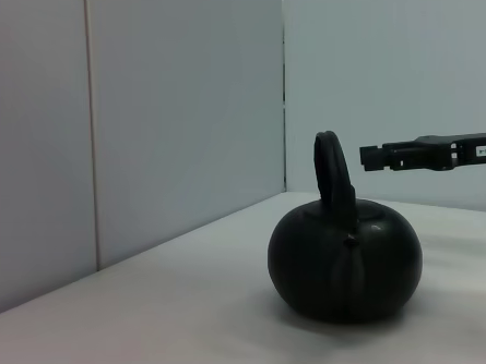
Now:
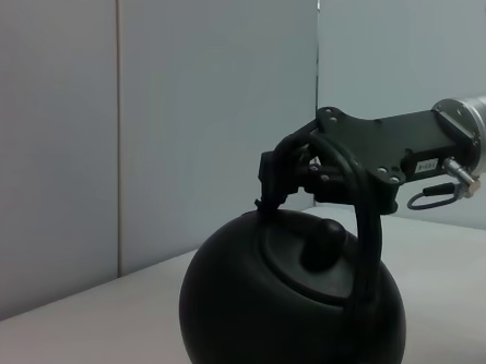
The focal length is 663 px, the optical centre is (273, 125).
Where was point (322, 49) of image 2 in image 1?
[289, 40]
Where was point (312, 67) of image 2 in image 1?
[279, 57]
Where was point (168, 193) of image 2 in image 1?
[143, 187]
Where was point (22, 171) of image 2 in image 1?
[0, 172]
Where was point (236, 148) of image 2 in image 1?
[208, 140]
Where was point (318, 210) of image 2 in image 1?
[288, 197]
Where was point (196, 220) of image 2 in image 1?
[171, 212]
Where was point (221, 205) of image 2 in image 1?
[194, 196]
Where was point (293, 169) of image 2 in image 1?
moved
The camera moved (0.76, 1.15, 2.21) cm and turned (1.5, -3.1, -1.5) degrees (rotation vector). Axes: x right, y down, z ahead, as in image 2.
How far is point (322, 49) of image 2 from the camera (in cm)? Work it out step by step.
In image 1: (289, 40)
Lens distortion: small
Corrected for the turn = (289, 40) rotated by (-1.5, 3.1, 1.5) degrees = (327, 58)
Parallax in y = 58 − 49 = 9 px, too small to triangulate
Depth by eye ≈ 98.0 cm
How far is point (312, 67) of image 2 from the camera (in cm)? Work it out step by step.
In image 1: (279, 57)
Lens distortion: small
Corrected for the turn = (279, 57) rotated by (-1.5, 3.1, 1.5) degrees = (316, 75)
Parallax in y = 75 − 67 = 8 px, too small to triangulate
Depth by eye ≈ 97.1 cm
